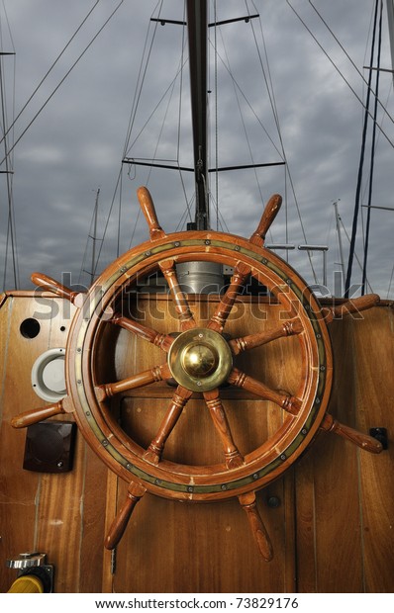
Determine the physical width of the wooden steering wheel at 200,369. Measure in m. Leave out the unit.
0.85

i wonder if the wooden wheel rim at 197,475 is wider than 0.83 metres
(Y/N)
N.

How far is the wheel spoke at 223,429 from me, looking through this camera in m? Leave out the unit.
1.32

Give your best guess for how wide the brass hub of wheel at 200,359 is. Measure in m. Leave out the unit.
0.14

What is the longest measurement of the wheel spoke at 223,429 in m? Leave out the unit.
0.17

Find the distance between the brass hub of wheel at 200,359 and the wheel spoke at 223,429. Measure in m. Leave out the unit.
0.16

